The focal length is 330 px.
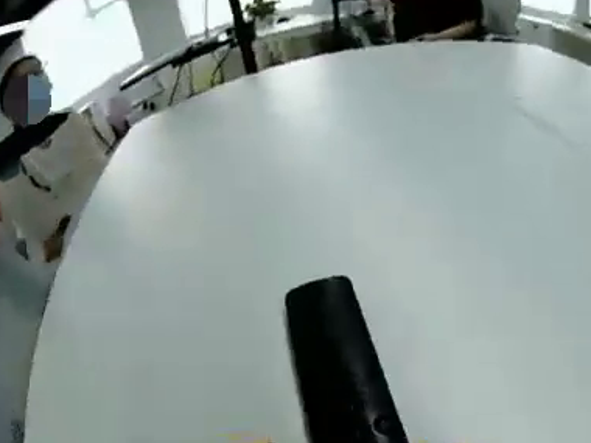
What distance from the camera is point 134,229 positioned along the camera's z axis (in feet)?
1.012

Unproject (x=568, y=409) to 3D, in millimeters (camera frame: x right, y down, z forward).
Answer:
(122, 81, 91)

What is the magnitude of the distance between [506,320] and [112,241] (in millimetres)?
347

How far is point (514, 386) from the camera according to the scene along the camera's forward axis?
0.110 metres

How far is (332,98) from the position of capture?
0.436m

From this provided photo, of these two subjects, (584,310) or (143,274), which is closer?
(584,310)

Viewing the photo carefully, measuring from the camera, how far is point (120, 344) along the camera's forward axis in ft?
0.650

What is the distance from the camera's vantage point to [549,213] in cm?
18.4

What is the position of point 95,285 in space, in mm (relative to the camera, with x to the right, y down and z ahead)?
(-189, 48, 261)

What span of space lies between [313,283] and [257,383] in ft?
0.196

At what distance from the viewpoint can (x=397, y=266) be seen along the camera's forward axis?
0.185m

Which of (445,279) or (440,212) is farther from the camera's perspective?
(440,212)

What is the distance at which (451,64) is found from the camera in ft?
1.666

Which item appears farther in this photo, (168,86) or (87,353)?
(168,86)

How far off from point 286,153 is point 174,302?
187 millimetres

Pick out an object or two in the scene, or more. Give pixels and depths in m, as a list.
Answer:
- white table [509,201]: 0.203 m
- remote control [356,434]: 0.106 m

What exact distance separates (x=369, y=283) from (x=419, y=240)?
0.046 metres

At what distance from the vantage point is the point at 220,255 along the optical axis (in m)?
0.235
